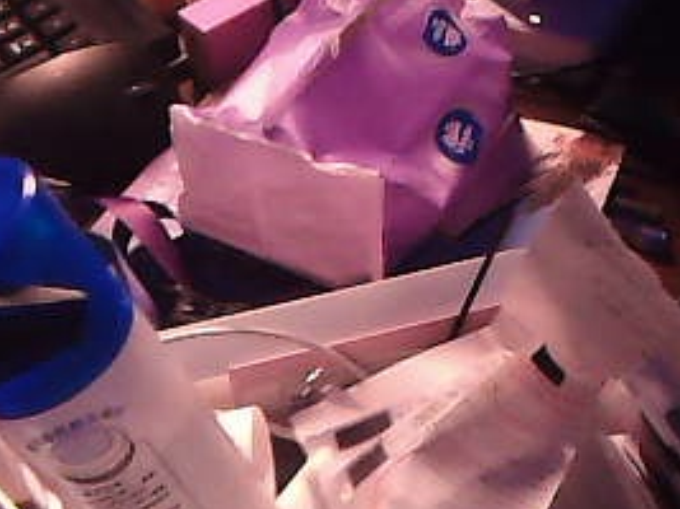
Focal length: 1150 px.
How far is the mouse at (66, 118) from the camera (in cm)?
52.6
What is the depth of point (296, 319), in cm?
37.8
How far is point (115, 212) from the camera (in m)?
0.498
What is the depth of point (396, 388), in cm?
36.3
